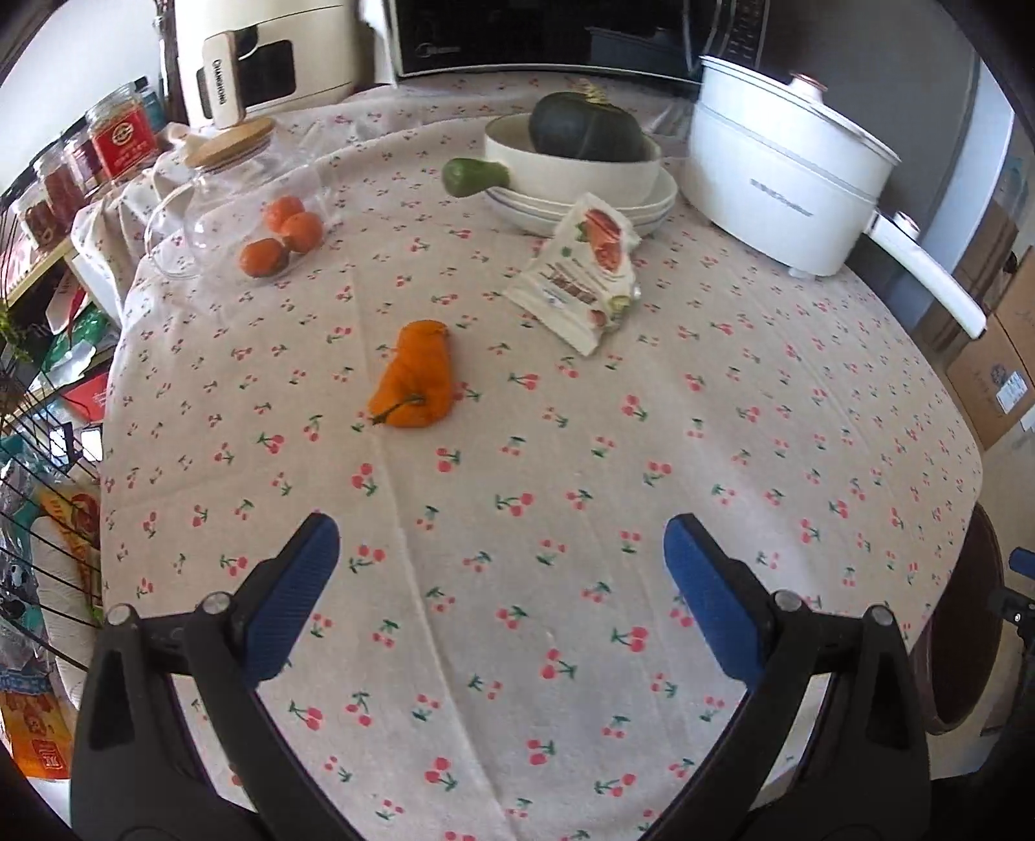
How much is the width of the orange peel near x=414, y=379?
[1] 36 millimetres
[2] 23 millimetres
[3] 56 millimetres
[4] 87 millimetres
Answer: 1
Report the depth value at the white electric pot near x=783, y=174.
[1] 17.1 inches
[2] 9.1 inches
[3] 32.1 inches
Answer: 2
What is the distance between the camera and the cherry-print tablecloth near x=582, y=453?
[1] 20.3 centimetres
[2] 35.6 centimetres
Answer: 1
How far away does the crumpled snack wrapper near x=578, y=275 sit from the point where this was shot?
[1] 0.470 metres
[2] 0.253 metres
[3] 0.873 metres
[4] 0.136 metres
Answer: 2
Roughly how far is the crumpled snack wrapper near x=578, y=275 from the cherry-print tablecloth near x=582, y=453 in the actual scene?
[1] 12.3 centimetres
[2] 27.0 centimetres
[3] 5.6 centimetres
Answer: 1
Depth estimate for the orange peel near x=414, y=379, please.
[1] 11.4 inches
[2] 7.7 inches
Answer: 2
